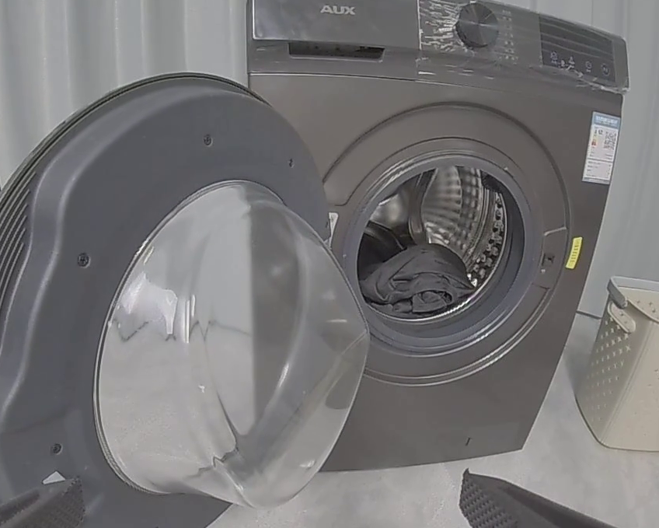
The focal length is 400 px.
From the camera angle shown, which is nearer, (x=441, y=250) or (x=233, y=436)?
(x=233, y=436)

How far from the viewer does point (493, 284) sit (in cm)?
71.5

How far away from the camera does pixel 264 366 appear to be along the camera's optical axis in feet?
0.95

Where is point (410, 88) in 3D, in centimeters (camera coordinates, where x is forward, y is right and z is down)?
(50.8, 11.0, -22.8)

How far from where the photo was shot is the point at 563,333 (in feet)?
2.34

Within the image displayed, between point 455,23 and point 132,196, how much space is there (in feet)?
1.55

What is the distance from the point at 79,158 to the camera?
0.20 m

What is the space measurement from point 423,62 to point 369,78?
0.07 meters

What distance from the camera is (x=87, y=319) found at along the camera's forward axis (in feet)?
0.68

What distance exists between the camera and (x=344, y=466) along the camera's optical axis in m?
0.75

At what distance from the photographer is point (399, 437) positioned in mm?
740

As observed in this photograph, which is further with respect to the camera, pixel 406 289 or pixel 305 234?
pixel 406 289

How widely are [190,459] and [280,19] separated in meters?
0.48

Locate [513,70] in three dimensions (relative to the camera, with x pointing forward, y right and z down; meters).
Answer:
(0.516, 0.260, -0.265)

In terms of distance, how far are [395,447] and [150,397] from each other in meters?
0.63

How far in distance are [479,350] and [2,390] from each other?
691 mm

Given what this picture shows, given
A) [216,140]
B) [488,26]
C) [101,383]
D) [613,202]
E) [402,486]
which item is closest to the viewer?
[101,383]

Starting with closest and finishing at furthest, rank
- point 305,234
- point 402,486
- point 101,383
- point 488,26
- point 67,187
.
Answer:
point 67,187 < point 101,383 < point 305,234 < point 488,26 < point 402,486

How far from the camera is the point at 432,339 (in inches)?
26.68

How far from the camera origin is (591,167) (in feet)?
1.97

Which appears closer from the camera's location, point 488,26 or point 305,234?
point 305,234

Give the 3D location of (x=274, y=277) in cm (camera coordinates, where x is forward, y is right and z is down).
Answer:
(31.8, -4.3, 1.0)

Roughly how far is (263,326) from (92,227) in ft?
0.47
